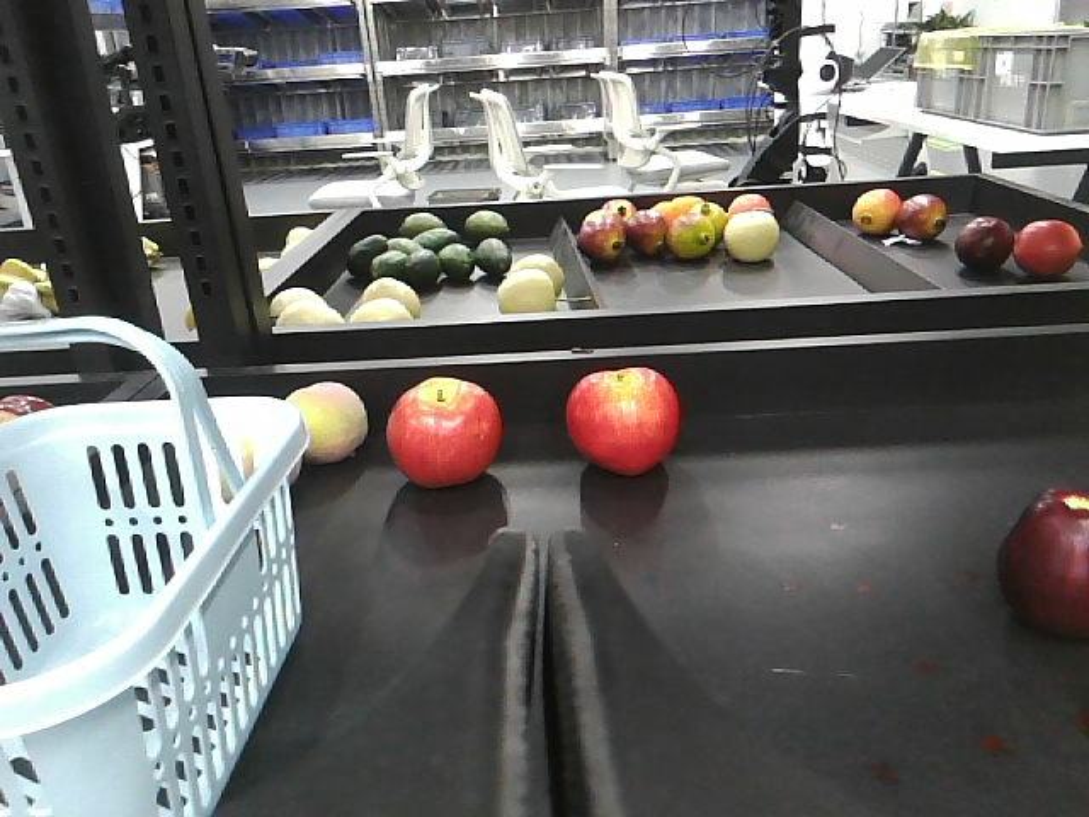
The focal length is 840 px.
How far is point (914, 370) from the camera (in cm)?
80.4
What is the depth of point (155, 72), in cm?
74.6
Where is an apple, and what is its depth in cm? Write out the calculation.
Position in the image: (444, 429)
Endpoints: (388, 445), (500, 417)
Size in the image = √((500 - 388)² + (445 - 417)²) = 115 px
Real size ≈ 9.7 cm
Depth = focal length × real size / size in the image = 840 × 9.7 / 115 = 70.9 cm
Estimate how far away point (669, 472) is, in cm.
72.7
